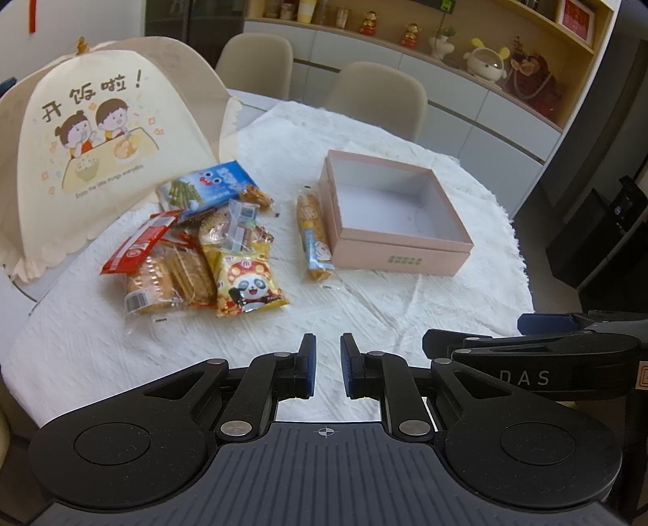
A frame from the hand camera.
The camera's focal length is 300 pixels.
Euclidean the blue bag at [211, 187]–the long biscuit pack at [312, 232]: 18 centimeters
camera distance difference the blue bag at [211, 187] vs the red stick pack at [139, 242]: 11 centimeters
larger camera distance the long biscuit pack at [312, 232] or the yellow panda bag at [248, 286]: the long biscuit pack
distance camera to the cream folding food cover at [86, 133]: 31 centimeters
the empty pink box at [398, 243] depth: 37 centimeters
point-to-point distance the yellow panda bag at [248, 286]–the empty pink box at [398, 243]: 19 centimeters
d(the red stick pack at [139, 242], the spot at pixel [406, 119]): 103 centimeters
